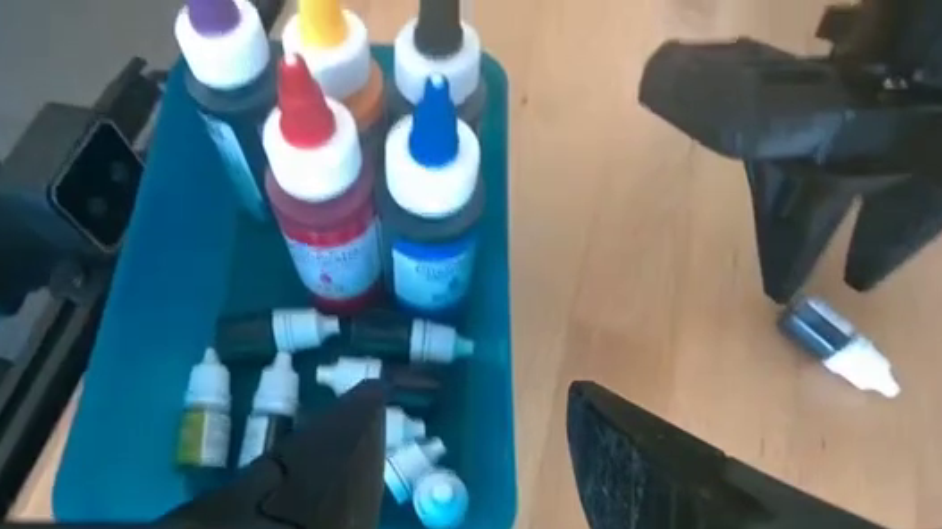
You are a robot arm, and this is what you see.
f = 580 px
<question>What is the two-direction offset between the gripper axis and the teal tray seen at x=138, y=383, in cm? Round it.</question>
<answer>Left 10 centimeters and down 3 centimeters.</answer>
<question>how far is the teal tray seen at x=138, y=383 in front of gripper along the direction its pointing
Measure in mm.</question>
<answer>70 millimeters.</answer>
